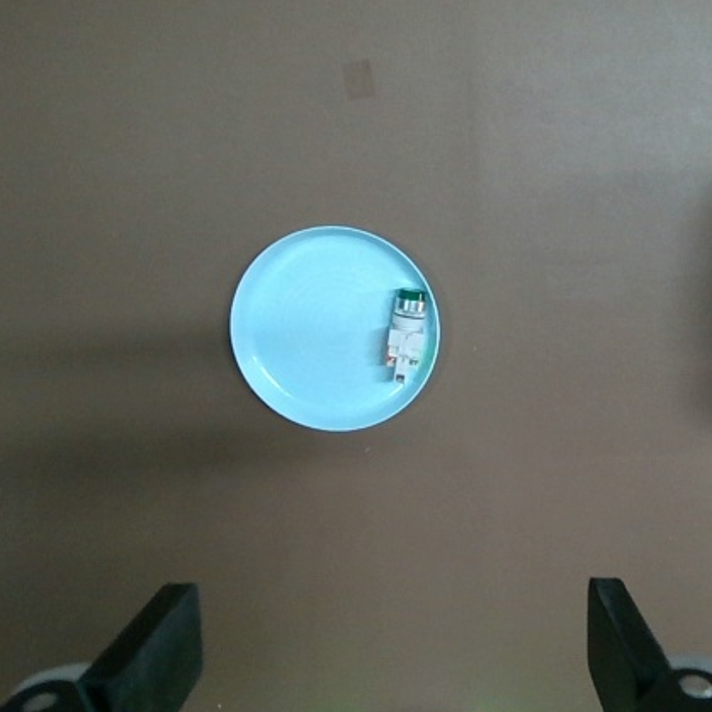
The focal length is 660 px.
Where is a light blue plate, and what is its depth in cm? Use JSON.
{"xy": [310, 315], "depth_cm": 59.4}
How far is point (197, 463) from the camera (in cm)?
62.7
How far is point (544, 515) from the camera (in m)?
0.644
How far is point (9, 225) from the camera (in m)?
0.576
